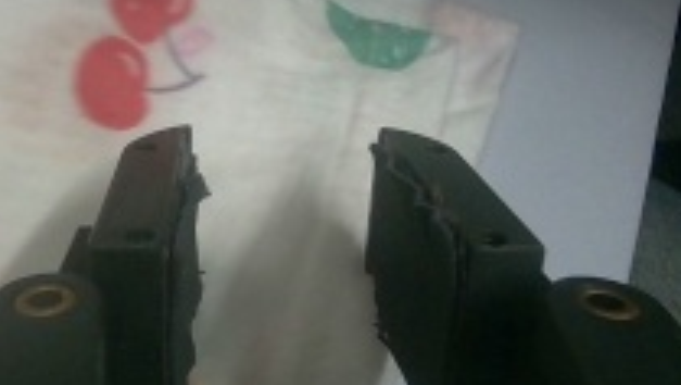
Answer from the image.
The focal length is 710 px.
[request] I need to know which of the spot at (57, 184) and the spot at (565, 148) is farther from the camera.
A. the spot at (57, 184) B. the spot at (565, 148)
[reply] B. the spot at (565, 148)
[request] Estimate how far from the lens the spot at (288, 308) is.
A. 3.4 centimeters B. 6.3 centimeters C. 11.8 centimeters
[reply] C. 11.8 centimeters
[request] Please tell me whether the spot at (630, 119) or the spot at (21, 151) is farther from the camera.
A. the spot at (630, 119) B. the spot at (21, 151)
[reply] A. the spot at (630, 119)
